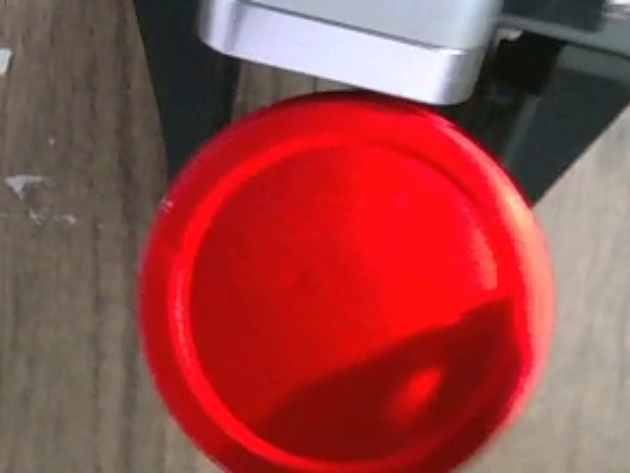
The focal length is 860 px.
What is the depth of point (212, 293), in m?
0.13
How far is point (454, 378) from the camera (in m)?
0.13
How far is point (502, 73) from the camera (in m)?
0.19
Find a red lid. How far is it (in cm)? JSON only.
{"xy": [345, 277], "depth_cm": 13.0}
